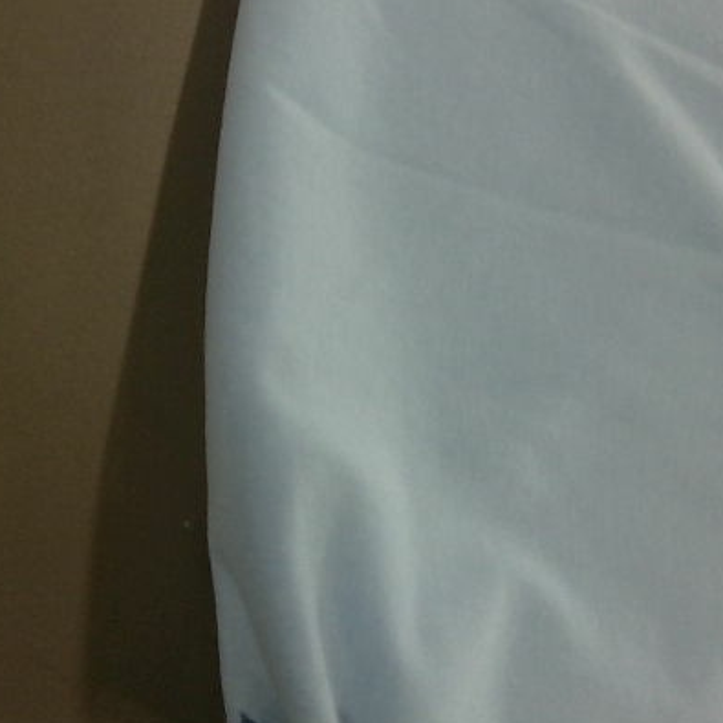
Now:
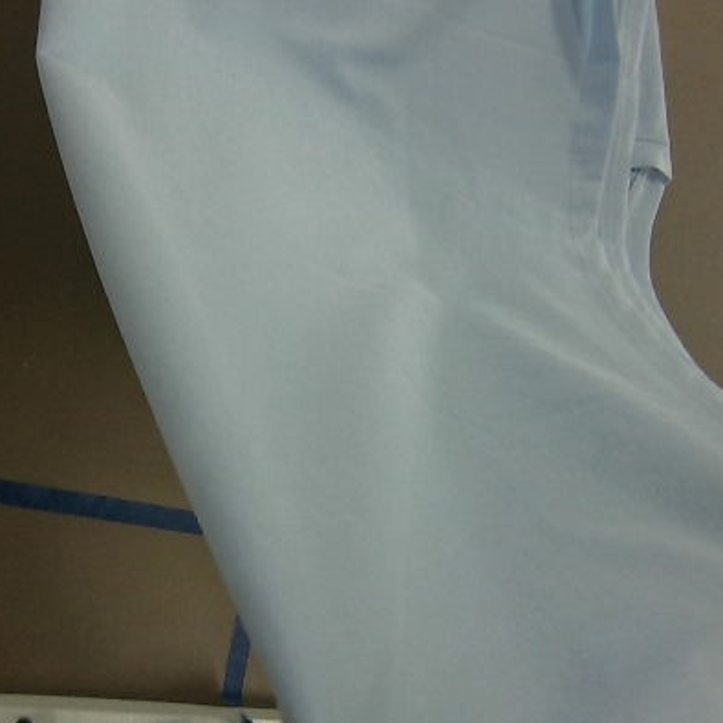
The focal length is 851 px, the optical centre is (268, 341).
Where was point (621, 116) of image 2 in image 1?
out of view
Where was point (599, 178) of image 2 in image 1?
out of view
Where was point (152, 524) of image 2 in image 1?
out of view
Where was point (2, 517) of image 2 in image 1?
out of view
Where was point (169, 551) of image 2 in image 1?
out of view
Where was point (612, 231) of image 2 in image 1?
out of view
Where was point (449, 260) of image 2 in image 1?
out of view
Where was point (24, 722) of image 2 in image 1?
out of view
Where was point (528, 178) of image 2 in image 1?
out of view
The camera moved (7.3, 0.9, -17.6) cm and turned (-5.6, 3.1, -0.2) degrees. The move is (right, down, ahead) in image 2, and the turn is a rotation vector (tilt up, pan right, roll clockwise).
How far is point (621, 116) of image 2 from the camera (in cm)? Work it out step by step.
In image 1: out of view, so can't triangulate
Depth ≈ 45.9 cm
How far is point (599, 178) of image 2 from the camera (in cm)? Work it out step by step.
In image 1: out of view, so can't triangulate
Depth ≈ 45.3 cm
